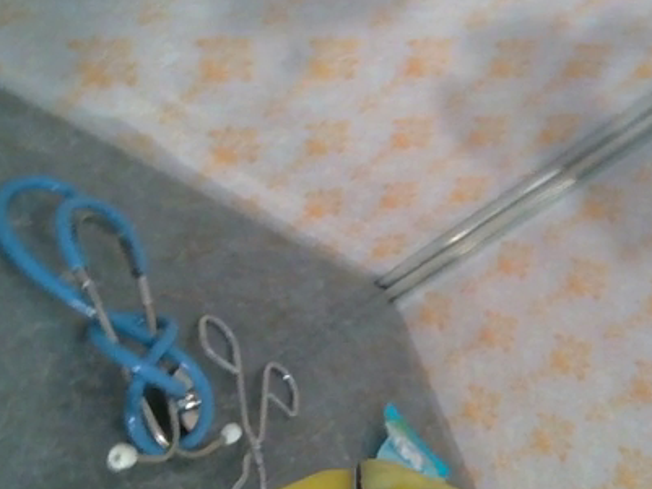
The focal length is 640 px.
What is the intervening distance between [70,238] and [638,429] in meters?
0.582

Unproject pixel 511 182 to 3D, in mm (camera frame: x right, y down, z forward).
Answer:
(232, -77, 789)

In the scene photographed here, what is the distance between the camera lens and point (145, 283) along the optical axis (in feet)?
1.343

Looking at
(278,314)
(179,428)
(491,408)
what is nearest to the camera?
(179,428)

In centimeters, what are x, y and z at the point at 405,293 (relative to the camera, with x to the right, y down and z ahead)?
(10.8, 6.6, 86.0)

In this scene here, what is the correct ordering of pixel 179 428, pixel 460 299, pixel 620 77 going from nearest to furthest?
pixel 179 428, pixel 620 77, pixel 460 299

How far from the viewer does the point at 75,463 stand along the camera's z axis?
31.9 centimetres

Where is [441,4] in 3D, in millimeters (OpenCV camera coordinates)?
(100, -208, 553)

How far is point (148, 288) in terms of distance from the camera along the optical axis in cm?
44.6

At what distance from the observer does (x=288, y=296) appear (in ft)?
1.976

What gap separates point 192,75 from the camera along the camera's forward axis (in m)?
0.536

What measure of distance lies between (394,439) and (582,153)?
42.0cm

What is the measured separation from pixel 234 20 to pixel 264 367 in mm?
273

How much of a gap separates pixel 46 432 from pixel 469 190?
22.73 inches

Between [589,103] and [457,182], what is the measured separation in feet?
0.565

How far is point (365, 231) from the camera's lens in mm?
780

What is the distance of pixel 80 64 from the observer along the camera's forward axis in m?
0.498

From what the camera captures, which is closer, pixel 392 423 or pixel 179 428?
pixel 179 428

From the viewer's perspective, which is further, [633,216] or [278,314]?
[633,216]

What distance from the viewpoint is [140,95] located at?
0.536 meters

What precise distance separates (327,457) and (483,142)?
39.7cm

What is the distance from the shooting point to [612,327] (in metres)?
0.696

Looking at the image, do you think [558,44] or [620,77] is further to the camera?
[620,77]
